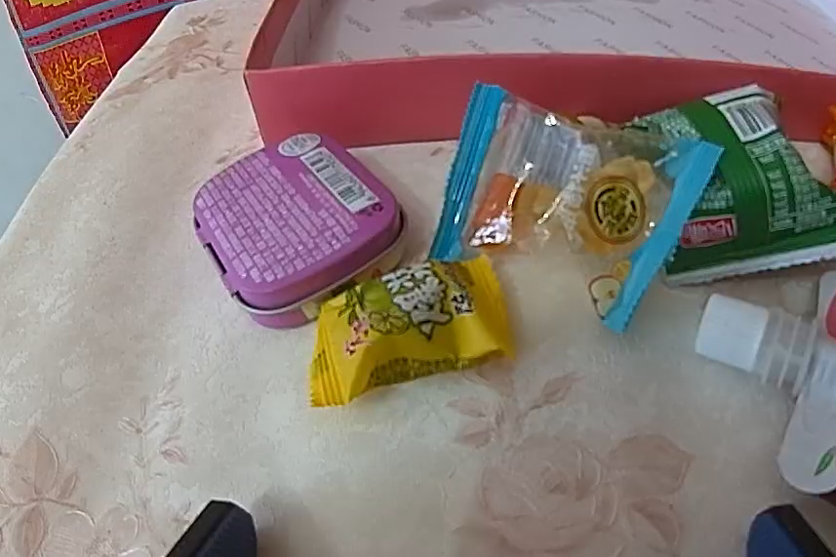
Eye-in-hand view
which is nearer, the green packet at [764, 217] or the shallow pink box at [617, 19]
Format: JSON
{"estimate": "green packet"}
Give the depth of the purple tin at [292, 220] relative to the camera. Answer in m. Format: JSON
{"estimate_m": 0.138}
How wide is the yellow packet at [427, 318], for grasping purposes in m? Format: JSON
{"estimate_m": 0.022}
How long is the yellow packet at [427, 318] physically in m? Format: JSON
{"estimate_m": 0.043}
